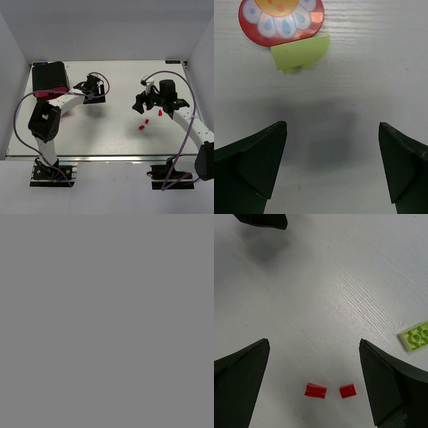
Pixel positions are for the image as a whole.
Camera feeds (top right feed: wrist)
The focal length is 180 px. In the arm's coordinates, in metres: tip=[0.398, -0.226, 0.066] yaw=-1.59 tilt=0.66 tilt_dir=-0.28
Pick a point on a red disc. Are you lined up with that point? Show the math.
Red disc: pixel (280, 16)
Spot straight below the gripper: (324, 109)
Error right in the picture ~ -0.036 m
Error up in the picture ~ 0.084 m
Picture right, in the arm's axes = (cos(yaw), sin(yaw)) = (cos(-1.59), sin(-1.59)) = (-0.019, -1.000)
Picture up, in the arm's axes = (-sin(yaw), cos(yaw)) = (1.000, -0.019)
Move = error right * picture right + error up * picture up = -0.036 * (-0.019, -1.000) + 0.084 * (1.000, -0.019) = (0.085, 0.034) m
New position = tip + move = (0.398, -0.226) + (0.085, 0.034) = (0.483, -0.192) m
Length of the move = sqrt(0.085**2 + 0.034**2) = 0.092 m
Lined up (within 0.02 m)? 0.092 >= 0.02, so no
